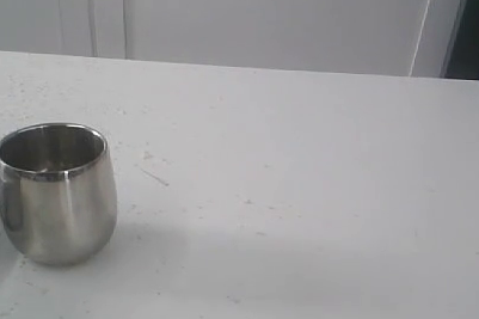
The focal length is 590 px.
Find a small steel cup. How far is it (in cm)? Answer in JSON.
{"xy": [57, 197], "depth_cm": 37.6}
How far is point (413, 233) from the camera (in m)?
0.463
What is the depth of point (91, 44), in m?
1.022
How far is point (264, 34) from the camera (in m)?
0.993
